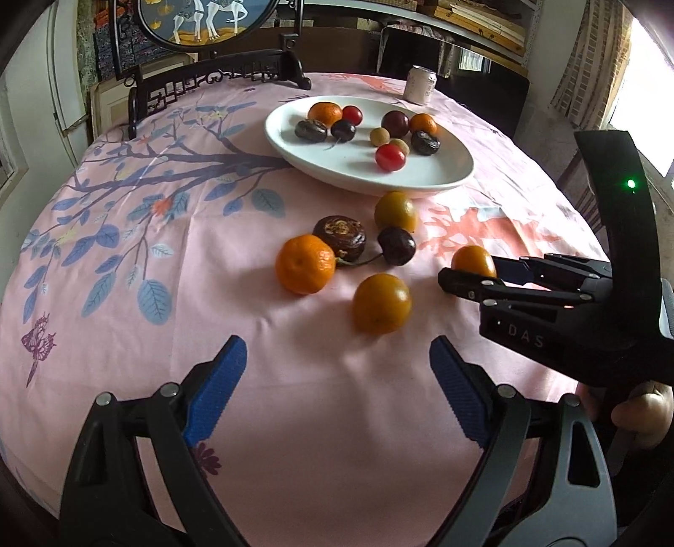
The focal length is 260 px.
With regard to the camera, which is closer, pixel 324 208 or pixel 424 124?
pixel 324 208

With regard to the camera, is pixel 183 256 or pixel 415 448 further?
pixel 183 256

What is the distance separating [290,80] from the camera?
1.623ft

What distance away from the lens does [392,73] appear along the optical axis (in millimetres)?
2299

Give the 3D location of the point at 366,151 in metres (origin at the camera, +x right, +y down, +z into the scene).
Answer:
(0.036, -0.139, 0.289)

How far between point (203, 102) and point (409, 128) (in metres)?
0.400

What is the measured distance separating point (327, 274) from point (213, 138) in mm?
279

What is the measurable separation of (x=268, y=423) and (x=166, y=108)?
577mm

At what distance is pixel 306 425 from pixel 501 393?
0.101 m

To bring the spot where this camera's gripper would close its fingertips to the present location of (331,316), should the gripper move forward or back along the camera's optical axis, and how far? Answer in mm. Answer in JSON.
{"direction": "forward", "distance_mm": 35}

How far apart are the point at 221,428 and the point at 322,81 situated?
0.680m

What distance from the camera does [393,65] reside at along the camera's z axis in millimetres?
2242

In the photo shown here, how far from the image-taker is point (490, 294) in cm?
12.5

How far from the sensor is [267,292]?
17.1cm

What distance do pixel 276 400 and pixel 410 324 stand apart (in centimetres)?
9.9

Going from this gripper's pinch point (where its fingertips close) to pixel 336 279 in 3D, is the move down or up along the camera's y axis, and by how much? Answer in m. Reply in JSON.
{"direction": "up", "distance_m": 0.026}

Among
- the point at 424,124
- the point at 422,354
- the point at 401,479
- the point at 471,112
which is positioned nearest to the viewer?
the point at 401,479

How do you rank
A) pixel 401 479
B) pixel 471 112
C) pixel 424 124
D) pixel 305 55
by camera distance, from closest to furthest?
pixel 401 479 < pixel 424 124 < pixel 471 112 < pixel 305 55

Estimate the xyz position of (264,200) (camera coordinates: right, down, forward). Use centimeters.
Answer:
(-6.6, -6.0, 22.5)

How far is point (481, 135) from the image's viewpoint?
412mm

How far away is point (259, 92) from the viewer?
426 mm

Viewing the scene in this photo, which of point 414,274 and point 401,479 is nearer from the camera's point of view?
point 401,479

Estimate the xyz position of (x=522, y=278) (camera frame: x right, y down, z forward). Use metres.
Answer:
(0.139, 0.009, 0.158)

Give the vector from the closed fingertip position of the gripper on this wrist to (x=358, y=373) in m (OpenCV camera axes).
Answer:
(0.013, 0.029, 0.013)

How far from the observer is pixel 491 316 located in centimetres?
10.3

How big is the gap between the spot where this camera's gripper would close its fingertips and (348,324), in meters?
0.034

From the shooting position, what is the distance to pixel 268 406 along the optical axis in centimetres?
12.6
